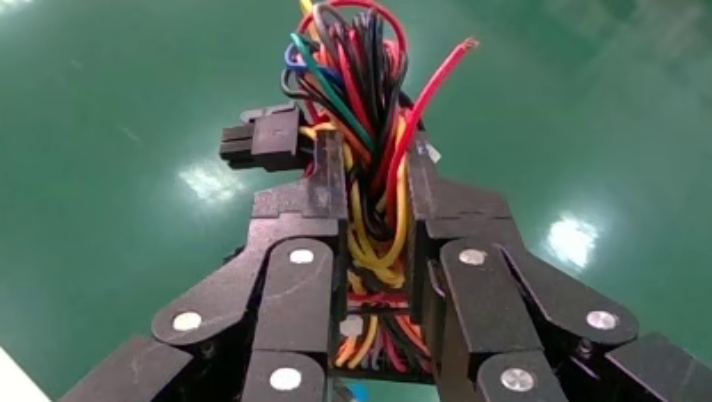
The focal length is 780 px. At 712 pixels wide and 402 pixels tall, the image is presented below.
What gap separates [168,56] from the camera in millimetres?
1907

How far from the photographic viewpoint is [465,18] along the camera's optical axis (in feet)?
8.725

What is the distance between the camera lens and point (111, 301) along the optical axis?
1417mm

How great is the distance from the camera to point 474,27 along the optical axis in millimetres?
2636

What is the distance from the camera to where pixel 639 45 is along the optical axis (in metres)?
3.058

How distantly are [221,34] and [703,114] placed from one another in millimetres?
1846

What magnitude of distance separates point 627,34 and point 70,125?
7.441ft

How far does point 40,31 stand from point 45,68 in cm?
12.1

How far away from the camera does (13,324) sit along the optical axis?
1307mm

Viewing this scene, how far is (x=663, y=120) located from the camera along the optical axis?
2736mm

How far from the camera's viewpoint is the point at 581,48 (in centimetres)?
282.8

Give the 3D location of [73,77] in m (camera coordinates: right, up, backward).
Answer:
(-0.640, 0.280, -1.715)

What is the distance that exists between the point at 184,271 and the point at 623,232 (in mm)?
1283

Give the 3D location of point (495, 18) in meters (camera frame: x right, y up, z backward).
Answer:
(0.488, 0.644, -2.724)

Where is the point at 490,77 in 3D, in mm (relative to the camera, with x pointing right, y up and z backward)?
(420, 392, -2451)

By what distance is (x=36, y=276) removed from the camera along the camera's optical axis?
138.0cm

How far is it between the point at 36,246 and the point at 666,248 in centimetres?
168.5

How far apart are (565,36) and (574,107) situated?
16.61 inches
